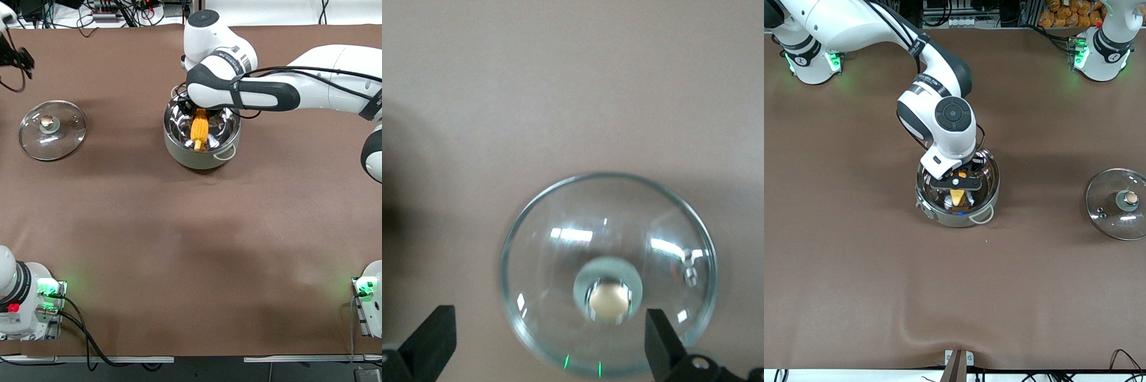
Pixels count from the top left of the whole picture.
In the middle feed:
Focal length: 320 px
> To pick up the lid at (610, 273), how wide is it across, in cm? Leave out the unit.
24.2
